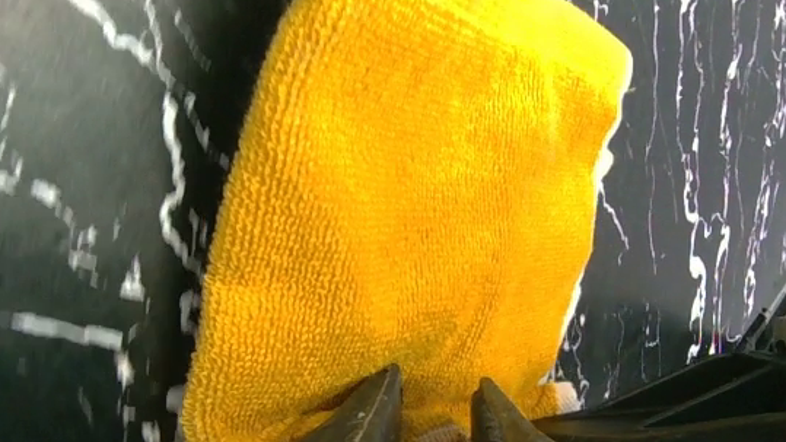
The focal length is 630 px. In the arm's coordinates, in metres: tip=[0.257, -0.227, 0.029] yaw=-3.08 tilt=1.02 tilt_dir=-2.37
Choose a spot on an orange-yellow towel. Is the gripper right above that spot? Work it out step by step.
Orange-yellow towel: at (401, 247)
Where the gripper would land: (409, 380)
Offset right in the picture ≈ -0.003 m
Offset up in the picture ≈ 0.033 m
Picture right, in the arm's axes = (cos(yaw), sin(yaw)) = (cos(-3.08), sin(-3.08)) = (-0.998, -0.062)
Picture up, in the arm's axes = (-sin(yaw), cos(yaw)) = (0.062, -0.998)
Move = offset right · picture right + offset up · picture up = -0.003 · (-0.998, -0.062) + 0.033 · (0.062, -0.998) = (0.005, -0.033) m
Goal = tip + move = (0.257, -0.227) + (0.005, -0.033) = (0.262, -0.260) m
Length of the move = √(0.005² + (-0.033)²) = 0.033 m
Lined up (within 0.02 m)? 0.033 ≥ 0.02, so no
